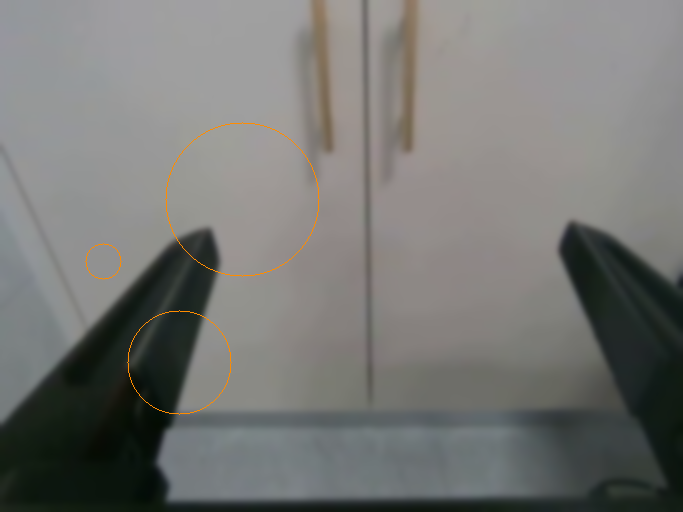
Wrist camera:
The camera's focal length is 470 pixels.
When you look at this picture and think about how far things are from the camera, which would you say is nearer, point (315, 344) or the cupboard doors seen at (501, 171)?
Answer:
The cupboard doors seen at (501, 171) is closer.
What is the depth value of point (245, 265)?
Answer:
Close to 61.7 centimetres.
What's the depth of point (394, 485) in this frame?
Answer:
Close to 76.0 centimetres.
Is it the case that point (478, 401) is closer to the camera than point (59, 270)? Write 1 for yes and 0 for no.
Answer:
0
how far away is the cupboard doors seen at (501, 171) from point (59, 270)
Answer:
Best guess: 58.8 centimetres.
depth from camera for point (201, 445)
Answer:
Somewhere near 83.1 centimetres.
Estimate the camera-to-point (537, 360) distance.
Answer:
The camera is 69.8 centimetres from point (537, 360).
